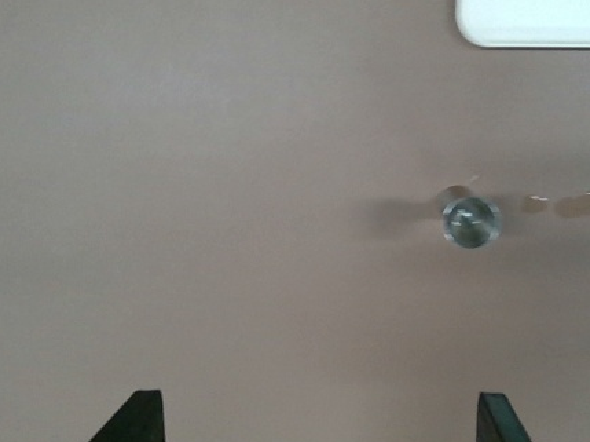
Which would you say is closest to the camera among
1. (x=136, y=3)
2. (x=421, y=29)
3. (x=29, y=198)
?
(x=421, y=29)

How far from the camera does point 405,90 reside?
0.55m

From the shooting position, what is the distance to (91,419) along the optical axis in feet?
2.24

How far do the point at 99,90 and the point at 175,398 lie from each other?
367 millimetres

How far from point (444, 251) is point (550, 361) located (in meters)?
0.18

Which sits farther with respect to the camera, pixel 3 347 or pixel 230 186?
pixel 3 347

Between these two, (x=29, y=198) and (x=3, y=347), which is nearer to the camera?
(x=29, y=198)

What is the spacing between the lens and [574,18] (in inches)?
20.09

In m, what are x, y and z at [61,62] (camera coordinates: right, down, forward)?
(-0.249, -0.170, 0.599)

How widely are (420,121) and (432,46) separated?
0.255 feet

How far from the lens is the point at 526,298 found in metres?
0.57

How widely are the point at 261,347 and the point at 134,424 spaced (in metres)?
0.50

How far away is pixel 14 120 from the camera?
0.62 m

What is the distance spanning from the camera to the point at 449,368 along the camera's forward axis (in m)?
0.60

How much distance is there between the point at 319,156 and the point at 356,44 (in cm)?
12.2

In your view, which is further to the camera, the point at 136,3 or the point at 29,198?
the point at 29,198

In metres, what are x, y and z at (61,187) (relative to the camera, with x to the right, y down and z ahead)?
(-0.260, -0.037, 0.628)

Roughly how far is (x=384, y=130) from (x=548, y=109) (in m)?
0.17

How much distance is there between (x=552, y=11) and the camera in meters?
0.51

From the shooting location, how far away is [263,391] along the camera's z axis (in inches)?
25.30

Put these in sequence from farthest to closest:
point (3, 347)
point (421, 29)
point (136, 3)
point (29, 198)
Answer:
1. point (3, 347)
2. point (29, 198)
3. point (136, 3)
4. point (421, 29)

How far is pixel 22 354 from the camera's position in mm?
678

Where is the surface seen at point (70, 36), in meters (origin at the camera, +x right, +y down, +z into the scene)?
(-0.236, -0.196, 0.592)
